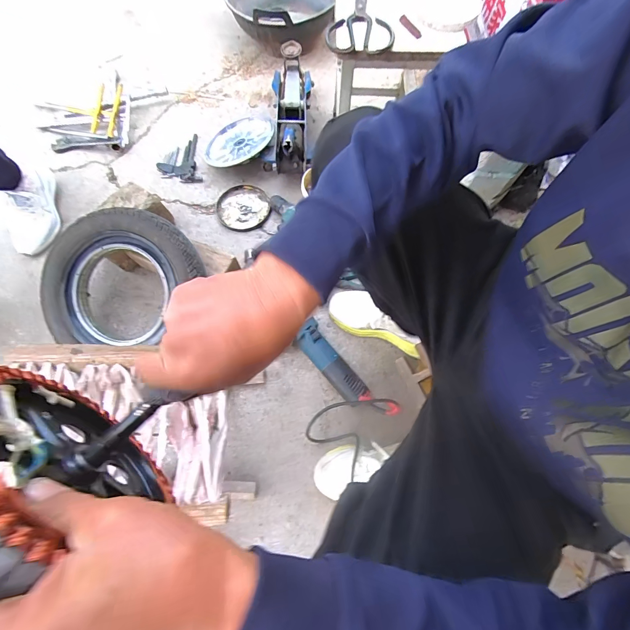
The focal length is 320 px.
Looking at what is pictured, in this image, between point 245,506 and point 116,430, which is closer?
point 116,430

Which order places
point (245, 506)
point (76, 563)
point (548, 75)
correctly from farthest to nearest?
point (245, 506) → point (548, 75) → point (76, 563)

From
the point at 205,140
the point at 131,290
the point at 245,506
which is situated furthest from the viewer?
the point at 205,140

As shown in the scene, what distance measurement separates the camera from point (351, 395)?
66.8cm

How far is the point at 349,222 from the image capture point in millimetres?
239

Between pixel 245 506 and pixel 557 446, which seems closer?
pixel 557 446

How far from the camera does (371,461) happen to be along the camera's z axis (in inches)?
23.42

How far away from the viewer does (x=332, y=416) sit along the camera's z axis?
709mm

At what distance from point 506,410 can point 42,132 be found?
1.331 metres

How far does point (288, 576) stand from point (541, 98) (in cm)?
34.8

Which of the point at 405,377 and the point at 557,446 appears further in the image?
the point at 405,377

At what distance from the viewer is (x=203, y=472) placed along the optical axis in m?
0.404

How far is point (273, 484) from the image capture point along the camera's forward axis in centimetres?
65.7

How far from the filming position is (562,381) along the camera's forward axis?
0.262 m

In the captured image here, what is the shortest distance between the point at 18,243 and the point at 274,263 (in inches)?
36.58

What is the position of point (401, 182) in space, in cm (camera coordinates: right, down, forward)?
(7.0, -10.7, 26.2)

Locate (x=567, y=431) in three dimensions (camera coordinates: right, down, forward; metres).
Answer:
(0.172, 0.079, 0.220)

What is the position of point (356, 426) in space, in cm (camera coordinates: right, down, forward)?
(8.9, 24.0, 69.5)

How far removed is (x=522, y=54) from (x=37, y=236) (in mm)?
1041

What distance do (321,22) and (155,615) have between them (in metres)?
1.368

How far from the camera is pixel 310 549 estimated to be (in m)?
0.615

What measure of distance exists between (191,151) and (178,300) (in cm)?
86.0

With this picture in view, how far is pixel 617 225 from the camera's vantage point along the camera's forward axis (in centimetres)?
19.7
